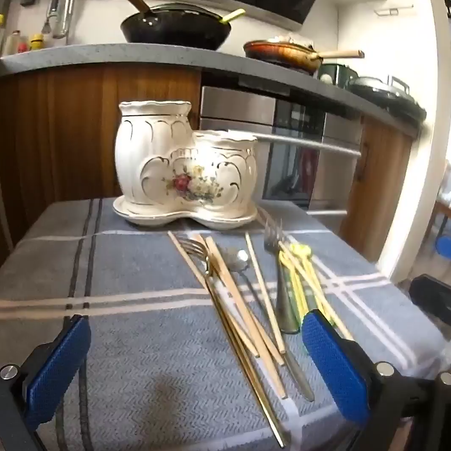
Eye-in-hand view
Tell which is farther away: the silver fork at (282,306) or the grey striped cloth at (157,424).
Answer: The silver fork
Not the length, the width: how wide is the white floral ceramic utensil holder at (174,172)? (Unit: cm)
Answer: 16.3 centimetres
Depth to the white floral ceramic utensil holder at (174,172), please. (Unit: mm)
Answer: 281 millimetres
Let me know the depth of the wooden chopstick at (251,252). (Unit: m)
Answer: 0.285 metres
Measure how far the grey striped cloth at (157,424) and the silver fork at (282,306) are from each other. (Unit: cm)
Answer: 13.8 centimetres
